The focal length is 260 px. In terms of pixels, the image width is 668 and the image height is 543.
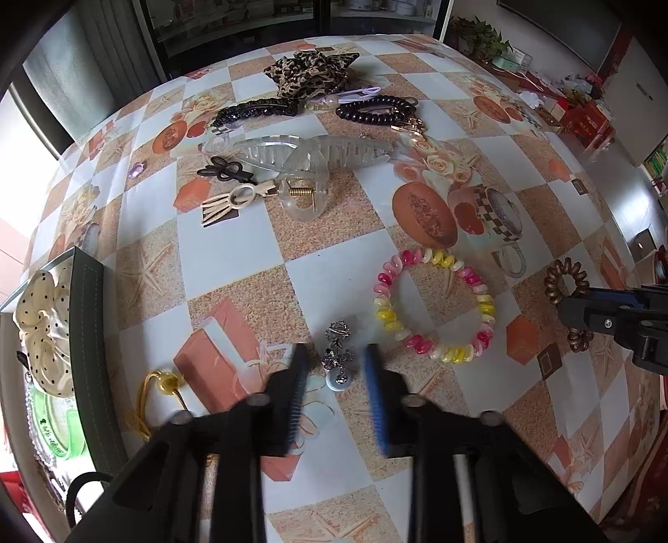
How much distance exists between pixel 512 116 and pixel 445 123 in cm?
11.6

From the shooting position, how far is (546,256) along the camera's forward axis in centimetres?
15.1

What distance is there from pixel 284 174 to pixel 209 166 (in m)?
0.081

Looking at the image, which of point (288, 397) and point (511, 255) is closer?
point (288, 397)

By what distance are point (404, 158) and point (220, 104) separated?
0.198 metres

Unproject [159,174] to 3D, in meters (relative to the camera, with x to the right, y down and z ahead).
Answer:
(-0.152, -0.095, 0.167)

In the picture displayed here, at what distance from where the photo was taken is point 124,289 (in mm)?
135

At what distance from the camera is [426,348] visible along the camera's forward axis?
0.402 feet

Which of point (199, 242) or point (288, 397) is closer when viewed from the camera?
point (288, 397)

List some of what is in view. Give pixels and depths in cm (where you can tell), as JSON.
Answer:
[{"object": "pink-and-yellow coil bracelet", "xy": [436, 304]}, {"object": "small silver charm", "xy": [338, 360], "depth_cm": 12.5}]

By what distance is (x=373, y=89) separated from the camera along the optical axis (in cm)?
18.0

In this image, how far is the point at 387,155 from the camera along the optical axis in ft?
0.522

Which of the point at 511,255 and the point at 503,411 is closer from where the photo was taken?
the point at 503,411

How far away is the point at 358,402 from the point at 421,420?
55mm

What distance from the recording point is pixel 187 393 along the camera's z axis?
0.383 ft

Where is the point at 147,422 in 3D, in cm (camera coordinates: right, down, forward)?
(-11.5, 8.3, 10.8)

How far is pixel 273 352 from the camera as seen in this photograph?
127 mm

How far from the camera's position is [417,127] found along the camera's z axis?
0.590ft
